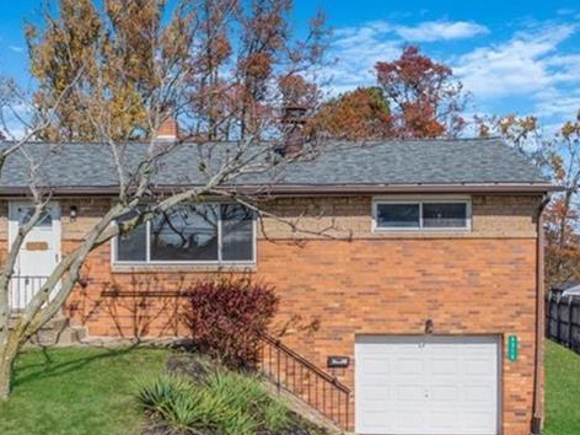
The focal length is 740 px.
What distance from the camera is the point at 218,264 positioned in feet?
44.6

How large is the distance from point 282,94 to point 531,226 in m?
7.51

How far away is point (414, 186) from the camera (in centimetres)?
1307

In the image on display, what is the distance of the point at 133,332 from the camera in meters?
13.6

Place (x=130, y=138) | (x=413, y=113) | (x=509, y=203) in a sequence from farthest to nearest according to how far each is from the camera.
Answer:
(x=413, y=113) → (x=130, y=138) → (x=509, y=203)

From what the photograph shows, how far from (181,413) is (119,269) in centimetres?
555

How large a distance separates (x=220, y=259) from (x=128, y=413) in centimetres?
516

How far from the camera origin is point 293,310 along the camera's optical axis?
13.4m

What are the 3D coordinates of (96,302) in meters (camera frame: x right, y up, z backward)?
(-3.61, -1.59, -13.60)

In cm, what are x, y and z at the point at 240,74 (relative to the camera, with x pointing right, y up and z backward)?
(-140, 391, -2089)

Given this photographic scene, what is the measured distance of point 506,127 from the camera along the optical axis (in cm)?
3613

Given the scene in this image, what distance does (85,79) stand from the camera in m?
18.2

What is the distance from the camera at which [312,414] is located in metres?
12.3

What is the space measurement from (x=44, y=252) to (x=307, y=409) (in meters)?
5.71

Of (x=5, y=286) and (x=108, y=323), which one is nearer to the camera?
(x=5, y=286)

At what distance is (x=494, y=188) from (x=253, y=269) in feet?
14.5

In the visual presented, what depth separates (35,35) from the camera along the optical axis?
88.3ft

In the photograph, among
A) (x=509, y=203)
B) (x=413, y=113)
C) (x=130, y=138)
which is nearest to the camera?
(x=509, y=203)

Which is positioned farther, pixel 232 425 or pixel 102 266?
pixel 102 266

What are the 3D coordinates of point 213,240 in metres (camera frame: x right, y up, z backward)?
(-1.43, -0.43, -13.70)

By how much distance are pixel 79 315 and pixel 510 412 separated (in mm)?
8009

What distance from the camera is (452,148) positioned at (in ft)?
50.0

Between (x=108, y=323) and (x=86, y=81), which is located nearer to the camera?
(x=108, y=323)
